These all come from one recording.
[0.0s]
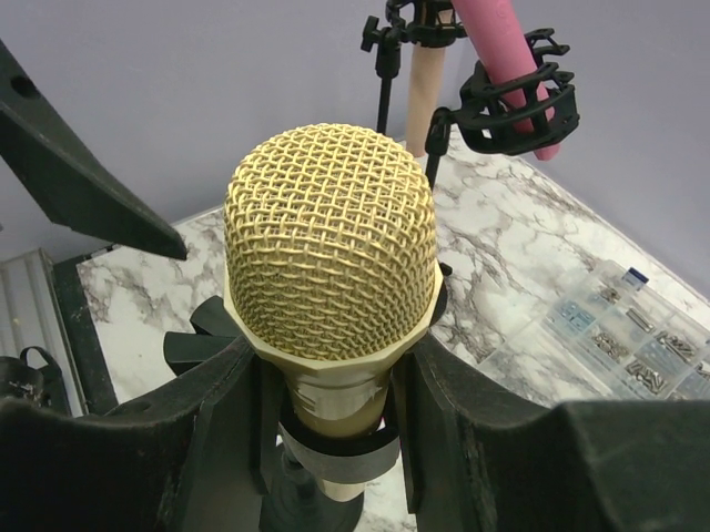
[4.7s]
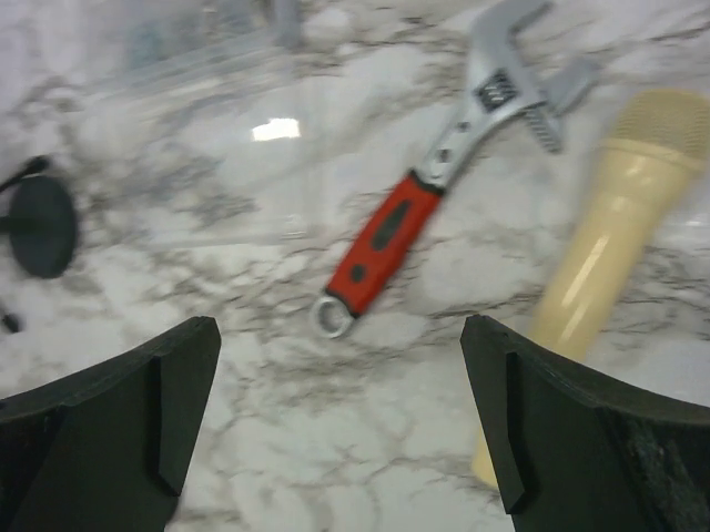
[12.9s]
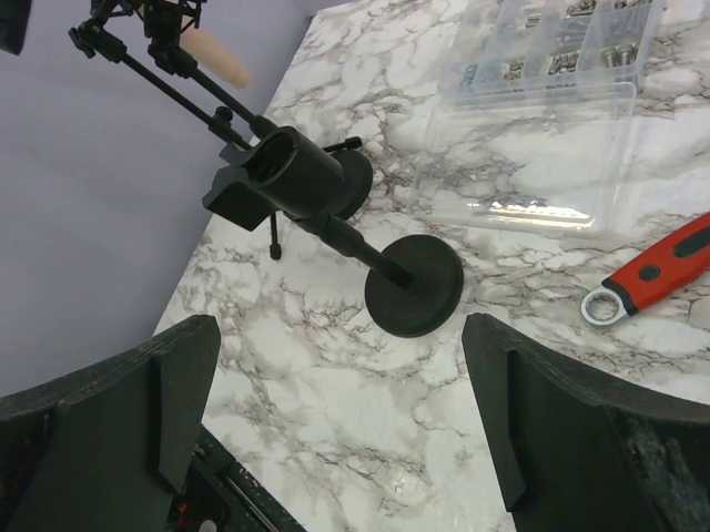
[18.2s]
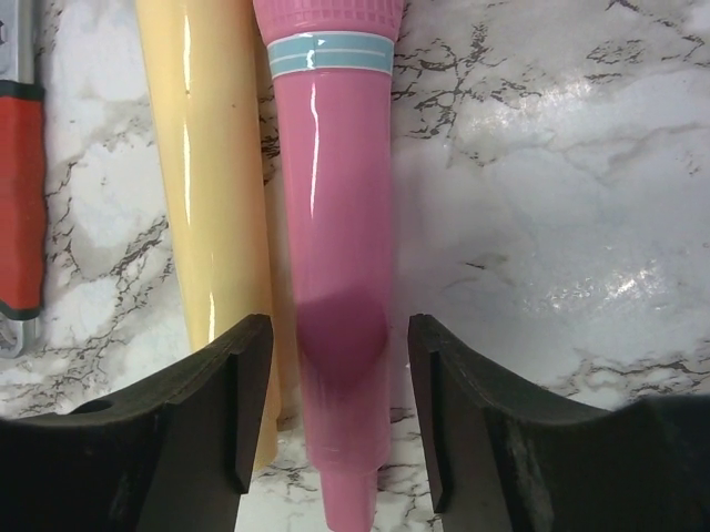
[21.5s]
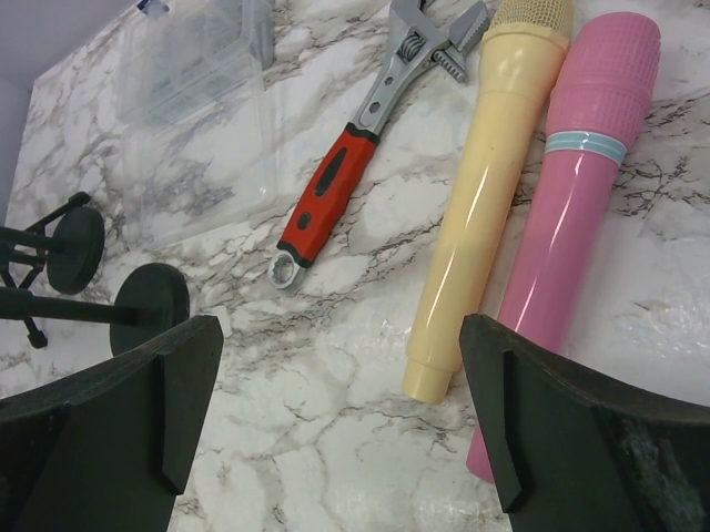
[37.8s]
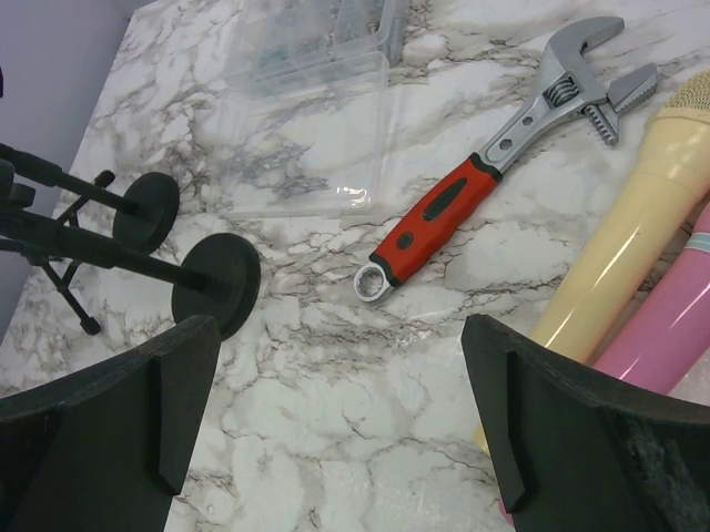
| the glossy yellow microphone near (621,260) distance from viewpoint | 0.222 m |
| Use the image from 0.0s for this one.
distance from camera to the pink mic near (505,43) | 0.304 m |
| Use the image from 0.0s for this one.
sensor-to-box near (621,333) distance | 0.541 m |
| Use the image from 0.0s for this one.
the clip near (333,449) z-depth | 0.119 m |
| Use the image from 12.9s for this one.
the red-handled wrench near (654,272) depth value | 0.317 m |
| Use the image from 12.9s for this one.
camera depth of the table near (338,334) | 0.492 m |
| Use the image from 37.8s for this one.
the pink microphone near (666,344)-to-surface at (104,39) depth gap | 0.559 m |
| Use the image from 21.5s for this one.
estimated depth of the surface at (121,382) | 0.087 m |
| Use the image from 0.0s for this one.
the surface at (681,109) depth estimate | 0.528 m |
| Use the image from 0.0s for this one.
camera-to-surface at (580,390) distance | 0.504 m |
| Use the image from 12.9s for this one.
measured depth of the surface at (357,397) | 0.448 m |
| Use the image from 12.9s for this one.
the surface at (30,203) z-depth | 0.610 m |
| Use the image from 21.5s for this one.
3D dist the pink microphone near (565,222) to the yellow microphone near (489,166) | 0.050 m |
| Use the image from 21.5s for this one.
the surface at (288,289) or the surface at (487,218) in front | The surface at (487,218) |
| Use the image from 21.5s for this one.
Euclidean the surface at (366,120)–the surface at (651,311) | 0.214 m |
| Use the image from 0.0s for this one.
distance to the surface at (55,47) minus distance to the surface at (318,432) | 0.332 m |
